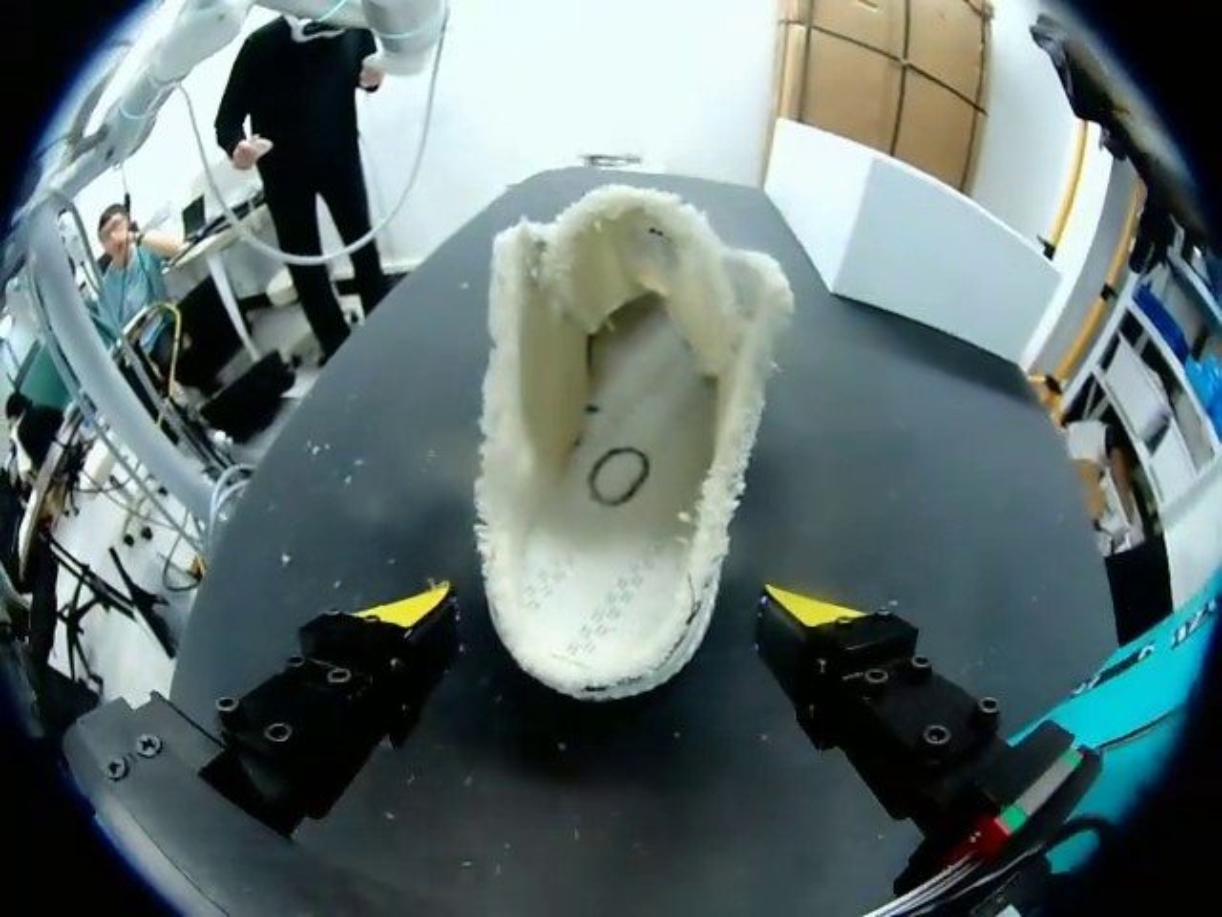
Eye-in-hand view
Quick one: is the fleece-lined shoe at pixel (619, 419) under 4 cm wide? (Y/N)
N.
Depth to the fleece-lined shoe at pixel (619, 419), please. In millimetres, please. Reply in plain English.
Relative to the camera, the fleece-lined shoe at pixel (619, 419) sits at a depth of 189 mm.
